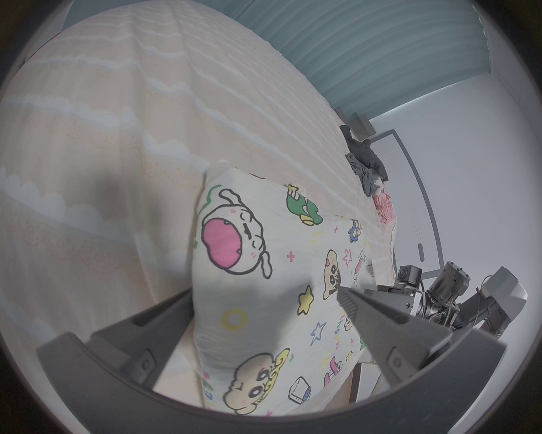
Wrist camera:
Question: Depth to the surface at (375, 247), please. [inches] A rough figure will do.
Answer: Roughly 21 inches

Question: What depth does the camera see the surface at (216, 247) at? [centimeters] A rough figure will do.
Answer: Roughly 7 centimeters

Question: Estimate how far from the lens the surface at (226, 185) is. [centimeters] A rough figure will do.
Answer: Roughly 9 centimeters

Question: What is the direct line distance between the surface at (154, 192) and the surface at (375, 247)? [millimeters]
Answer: Roughly 704 millimeters

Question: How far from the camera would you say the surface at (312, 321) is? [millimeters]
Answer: Roughly 103 millimeters

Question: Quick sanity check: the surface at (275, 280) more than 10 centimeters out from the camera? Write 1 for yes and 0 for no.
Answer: 0

